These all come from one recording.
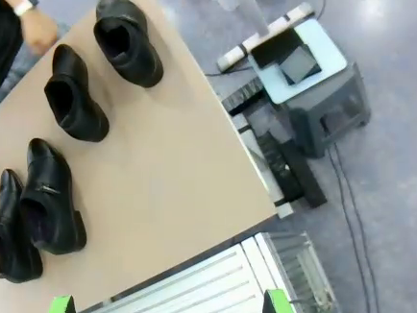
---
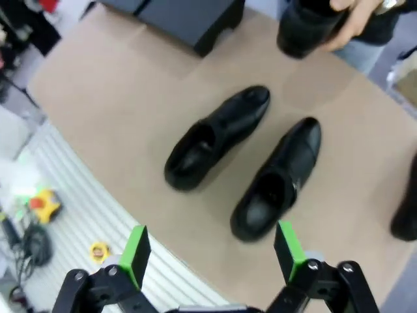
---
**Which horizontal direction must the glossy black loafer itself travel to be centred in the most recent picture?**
left

